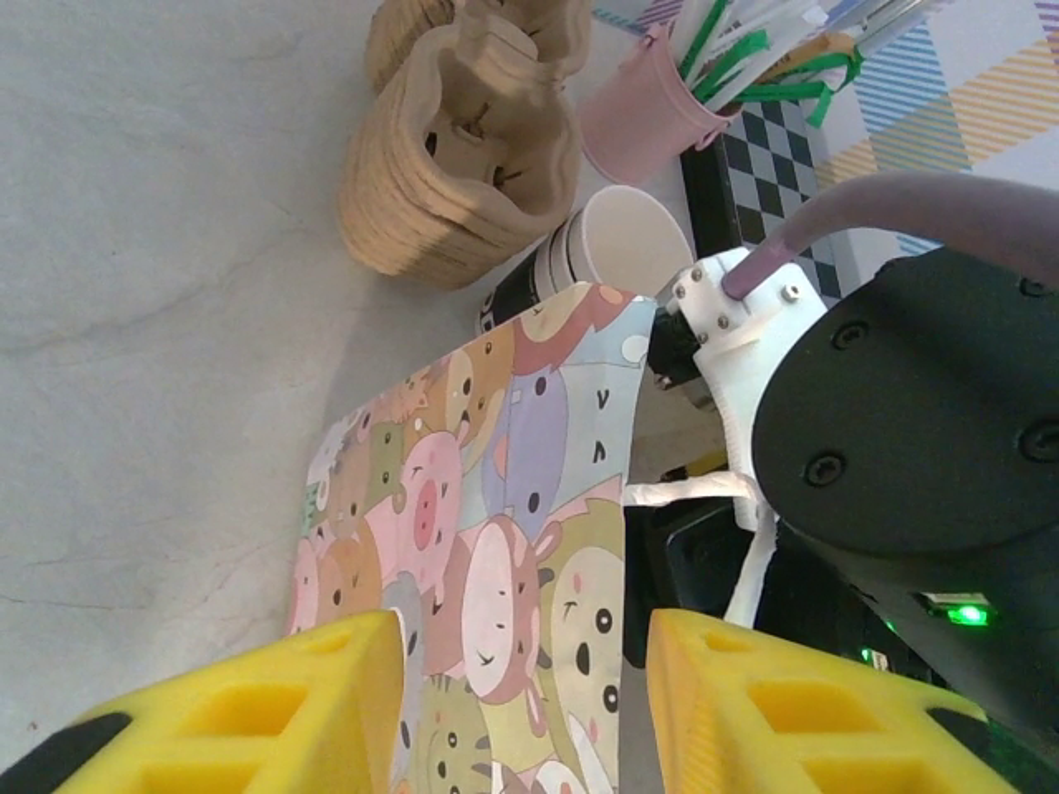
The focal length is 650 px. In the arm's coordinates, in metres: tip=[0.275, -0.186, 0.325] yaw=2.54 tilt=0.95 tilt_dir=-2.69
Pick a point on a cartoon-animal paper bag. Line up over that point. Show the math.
Cartoon-animal paper bag: pixel (465, 495)
Spot straight below the gripper: (181, 630)
Offset right in the image ≈ 0.051 m
Offset up in the image ≈ 0.044 m
Image right, in the arm's axes = (cos(yaw), sin(yaw)) = (cos(2.54), sin(2.54)) = (-0.824, 0.566)
Image up, in the arm's axes = (-sin(yaw), cos(yaw)) = (-0.566, -0.824)
Move = offset right × image right + offset up × image up = 0.051 × (-0.824, 0.566) + 0.044 × (-0.566, -0.824) = (-0.067, -0.007) m
Target = tip + move = (0.275, -0.186) + (-0.067, -0.007) = (0.208, -0.193) m
Distance to move = √((-0.067)² + (-0.007)²) = 0.067 m
Lined up to begin with (within 0.02 m)? 0.067 ≥ 0.02, so no
